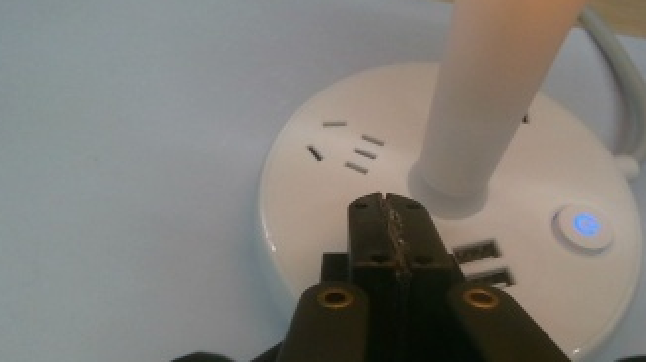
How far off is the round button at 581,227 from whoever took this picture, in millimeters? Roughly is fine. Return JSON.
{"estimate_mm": 126}

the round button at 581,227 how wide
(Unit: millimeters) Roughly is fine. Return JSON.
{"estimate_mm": 17}

